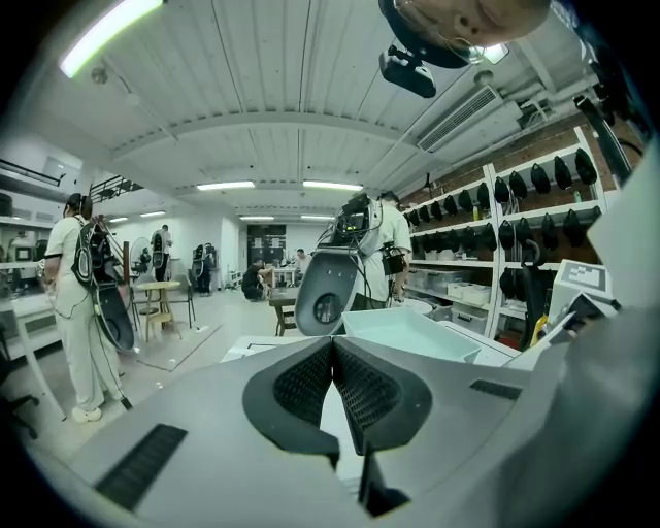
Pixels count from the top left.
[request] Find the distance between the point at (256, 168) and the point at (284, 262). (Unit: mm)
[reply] Around 3000 millimeters
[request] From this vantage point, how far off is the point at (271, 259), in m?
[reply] Around 5.039 meters
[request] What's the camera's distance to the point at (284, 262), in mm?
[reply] Around 5138 millimeters
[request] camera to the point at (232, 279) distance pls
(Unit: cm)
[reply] Around 504.7 centimeters
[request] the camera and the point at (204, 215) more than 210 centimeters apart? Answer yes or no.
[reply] Yes
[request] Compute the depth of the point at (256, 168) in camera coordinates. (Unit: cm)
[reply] Around 304.8 centimeters
